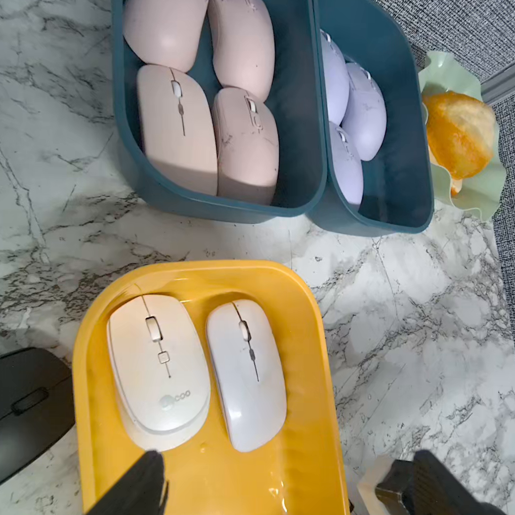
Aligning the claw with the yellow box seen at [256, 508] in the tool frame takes twenty millimetres to the left and one hundred eighty-nine millimetres down.
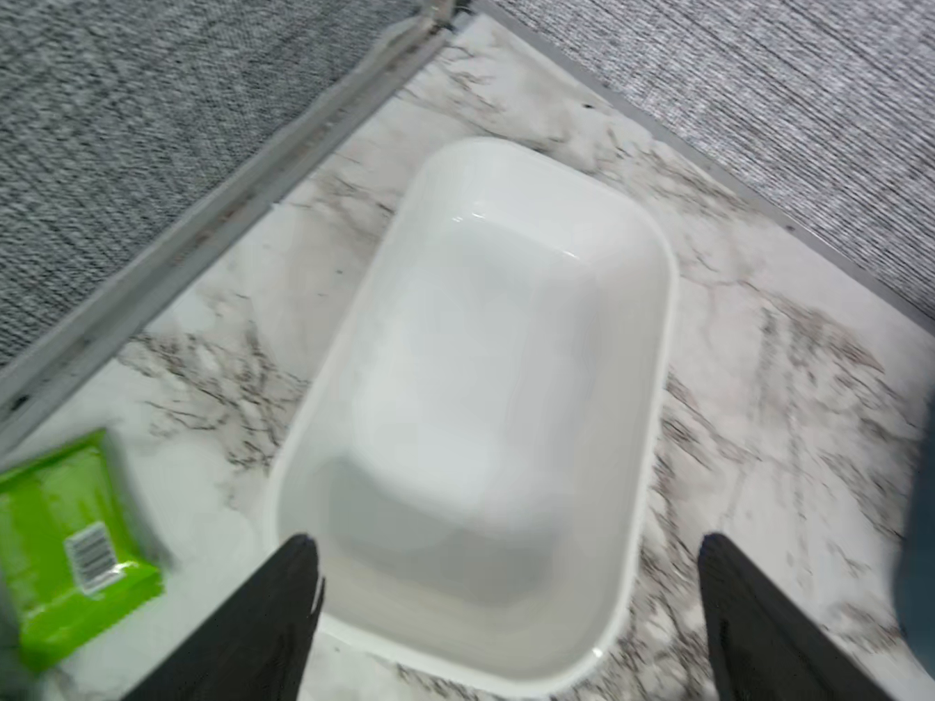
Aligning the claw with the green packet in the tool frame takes one hundred eighty-one millimetres to the left and one hundred four millimetres down.
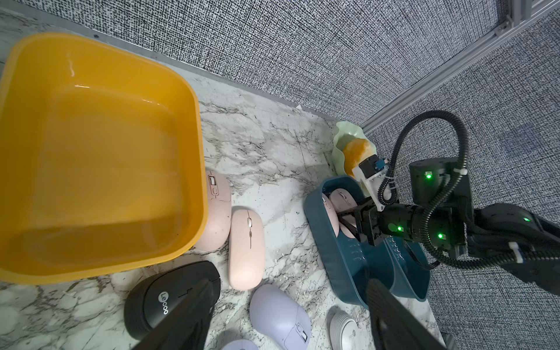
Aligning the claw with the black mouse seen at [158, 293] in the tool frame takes one hundred thirty-one millimetres to the left and one hundred two millimetres down.
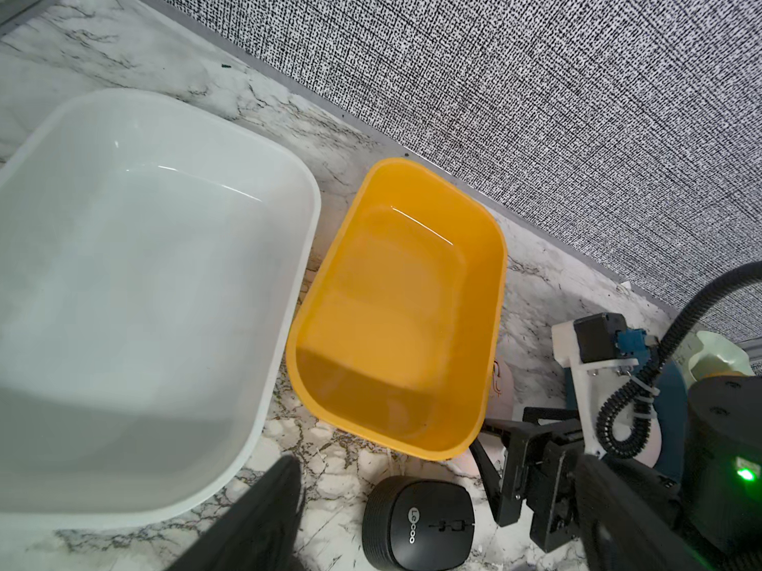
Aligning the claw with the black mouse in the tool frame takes nine millimetres to the left and one hundred seventy-five millimetres down.
